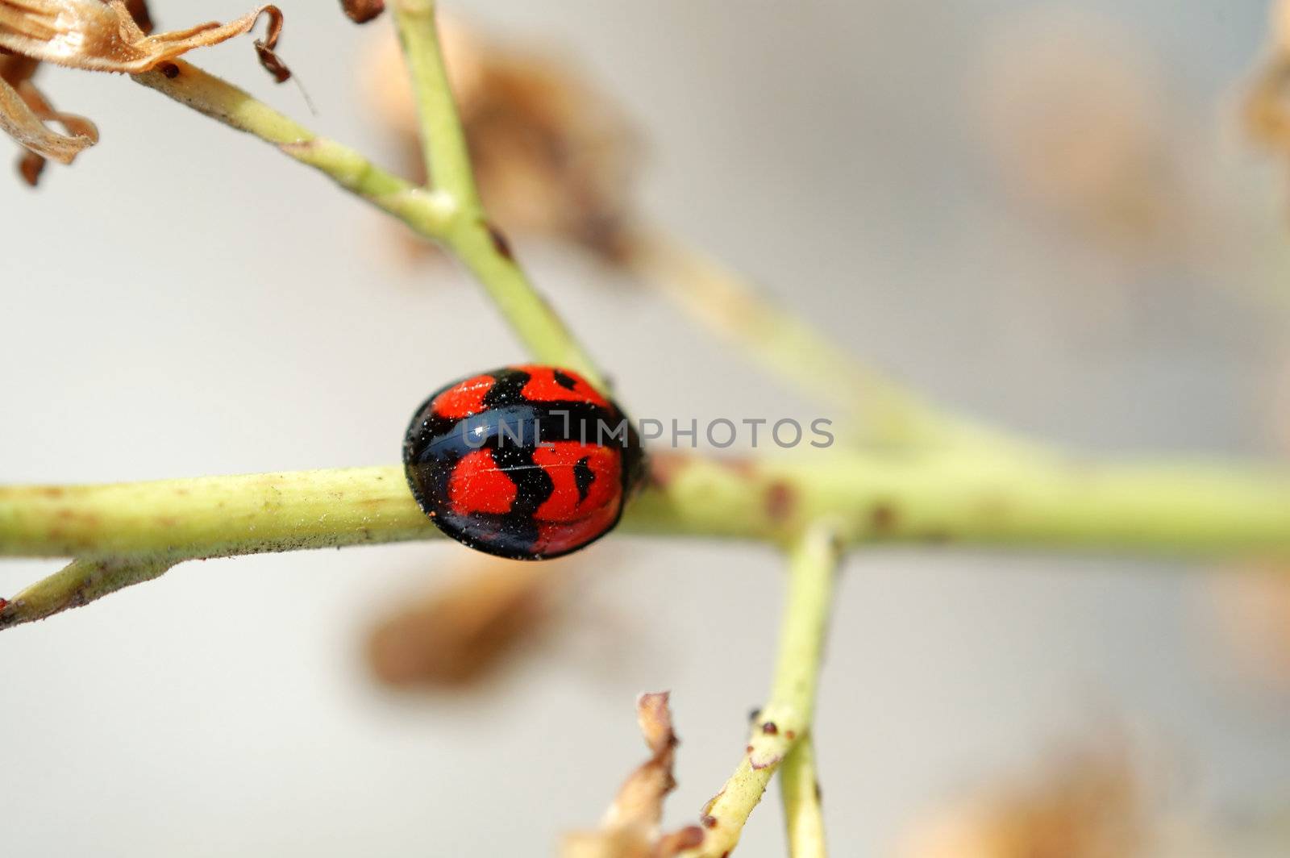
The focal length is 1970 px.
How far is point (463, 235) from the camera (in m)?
0.045
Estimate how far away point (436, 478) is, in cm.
4.3
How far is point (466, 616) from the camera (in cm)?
6.2
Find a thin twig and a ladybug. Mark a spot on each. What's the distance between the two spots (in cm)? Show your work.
Thin twig: at (397, 202), depth ≈ 4.4 cm
Ladybug: at (522, 461), depth ≈ 4.4 cm
Offset in the image plane ≈ 0.6 cm
Depth offset = 4.4 - 4.4 = 0.0 cm
Straight-line distance = sqrt(offset in the image plane^2 + depth offset^2) = sqrt(0.6^2 + 0.0^2) = 0.6 cm
